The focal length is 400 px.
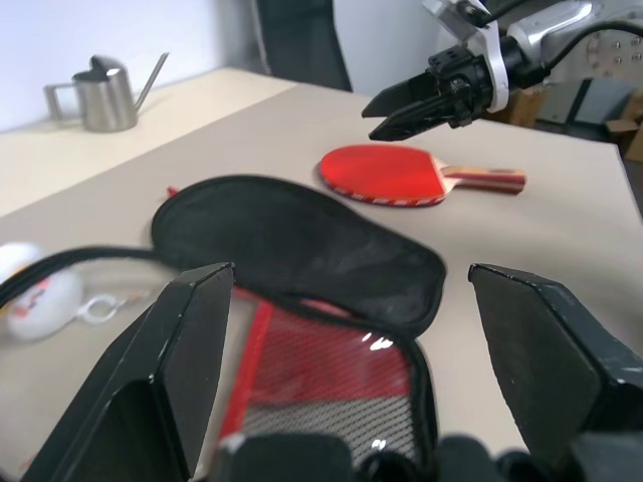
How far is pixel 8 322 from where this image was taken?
26.9cm

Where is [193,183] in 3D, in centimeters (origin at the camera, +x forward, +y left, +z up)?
(47.9, 15.7, 7.5)

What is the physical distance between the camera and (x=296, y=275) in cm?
32.8

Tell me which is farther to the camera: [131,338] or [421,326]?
[421,326]

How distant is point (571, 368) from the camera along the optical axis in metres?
0.065

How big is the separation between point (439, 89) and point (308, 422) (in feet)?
0.940

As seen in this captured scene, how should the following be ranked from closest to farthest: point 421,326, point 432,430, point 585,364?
point 585,364 → point 432,430 → point 421,326

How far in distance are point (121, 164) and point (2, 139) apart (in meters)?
0.204

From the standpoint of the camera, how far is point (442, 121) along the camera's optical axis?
347 mm

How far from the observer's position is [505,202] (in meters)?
0.472

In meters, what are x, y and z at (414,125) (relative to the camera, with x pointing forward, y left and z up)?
(0.349, -0.079, 0.106)

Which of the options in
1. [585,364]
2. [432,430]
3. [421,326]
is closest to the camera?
[585,364]

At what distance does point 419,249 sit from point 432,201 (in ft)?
0.366

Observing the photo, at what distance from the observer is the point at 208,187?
0.441 m

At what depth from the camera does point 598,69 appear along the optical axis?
310 mm

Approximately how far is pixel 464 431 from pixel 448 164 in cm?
39.8

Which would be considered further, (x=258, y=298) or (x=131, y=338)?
(x=258, y=298)

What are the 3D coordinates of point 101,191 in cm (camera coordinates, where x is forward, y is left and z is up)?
(45.0, 25.3, 6.2)

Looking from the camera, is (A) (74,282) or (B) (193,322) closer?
(B) (193,322)

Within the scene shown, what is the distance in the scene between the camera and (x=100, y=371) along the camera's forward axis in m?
0.061

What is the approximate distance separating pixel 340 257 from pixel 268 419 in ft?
0.518

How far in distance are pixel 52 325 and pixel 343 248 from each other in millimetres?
231

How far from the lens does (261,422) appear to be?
0.226 metres
